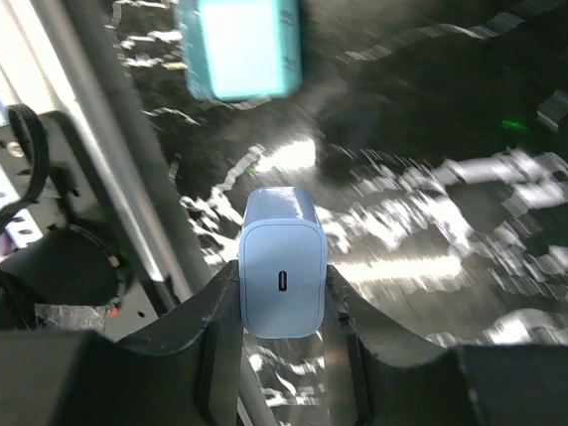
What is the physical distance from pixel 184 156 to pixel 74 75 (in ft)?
0.262

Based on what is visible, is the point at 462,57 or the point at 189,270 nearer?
the point at 462,57

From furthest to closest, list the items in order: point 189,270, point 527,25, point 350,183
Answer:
1. point 189,270
2. point 350,183
3. point 527,25

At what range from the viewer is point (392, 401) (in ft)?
0.171

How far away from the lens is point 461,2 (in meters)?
0.153

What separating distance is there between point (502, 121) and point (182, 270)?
223mm

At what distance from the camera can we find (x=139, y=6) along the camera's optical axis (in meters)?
0.193

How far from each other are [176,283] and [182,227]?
53 mm

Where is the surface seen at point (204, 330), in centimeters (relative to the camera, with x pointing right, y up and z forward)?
(-1.7, -2.5, 8.3)

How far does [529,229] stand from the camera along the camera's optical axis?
0.602 ft

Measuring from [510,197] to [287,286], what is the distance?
12.3 cm

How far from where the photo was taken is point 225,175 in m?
0.221

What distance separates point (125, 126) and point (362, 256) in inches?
6.53

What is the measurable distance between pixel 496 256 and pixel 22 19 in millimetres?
282

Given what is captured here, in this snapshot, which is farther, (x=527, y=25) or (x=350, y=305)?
(x=527, y=25)

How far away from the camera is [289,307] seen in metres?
0.127

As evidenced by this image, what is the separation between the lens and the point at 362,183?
199 millimetres

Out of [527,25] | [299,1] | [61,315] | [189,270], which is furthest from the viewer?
[189,270]

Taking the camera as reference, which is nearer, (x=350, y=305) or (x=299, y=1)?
(x=350, y=305)

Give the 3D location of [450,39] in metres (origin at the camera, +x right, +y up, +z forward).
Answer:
(0.068, 0.071, 0.159)

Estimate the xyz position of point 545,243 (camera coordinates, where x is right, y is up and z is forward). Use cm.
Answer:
(12.7, -1.5, 18.4)

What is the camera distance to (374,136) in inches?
7.34

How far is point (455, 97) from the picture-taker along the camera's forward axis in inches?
6.63
